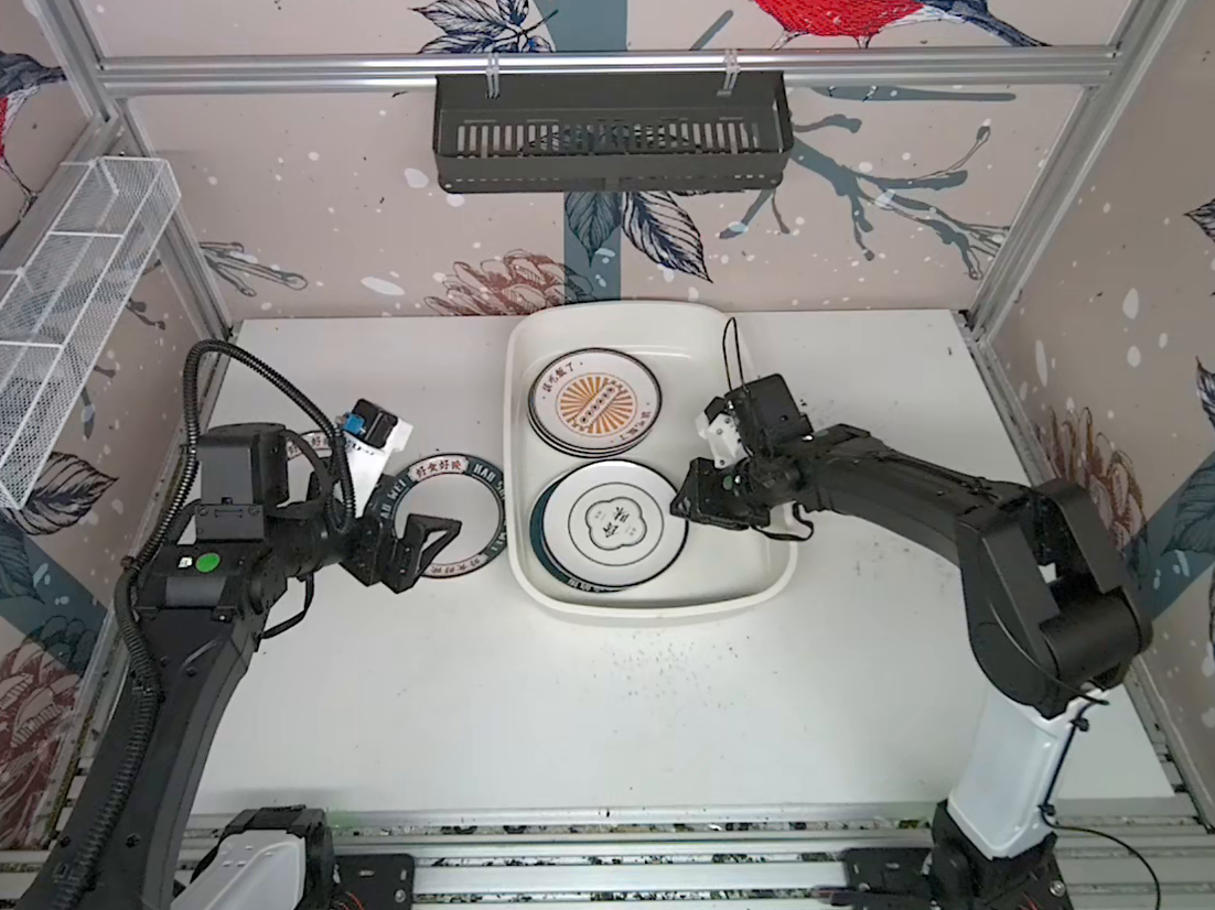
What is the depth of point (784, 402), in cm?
80.0
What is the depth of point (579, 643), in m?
0.913
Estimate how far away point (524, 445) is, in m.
1.074
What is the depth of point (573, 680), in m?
0.886
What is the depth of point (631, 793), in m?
0.815
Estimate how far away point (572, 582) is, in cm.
93.6
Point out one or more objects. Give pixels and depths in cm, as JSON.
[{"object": "large orange sunburst plate", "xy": [586, 403], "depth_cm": 110.5}, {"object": "aluminium front rail", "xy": [649, 868], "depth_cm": 77.9}]
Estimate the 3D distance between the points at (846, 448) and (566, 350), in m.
0.516
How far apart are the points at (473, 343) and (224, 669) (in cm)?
77.2
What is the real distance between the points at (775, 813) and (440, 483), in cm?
53.9
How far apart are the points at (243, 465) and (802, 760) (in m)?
0.641
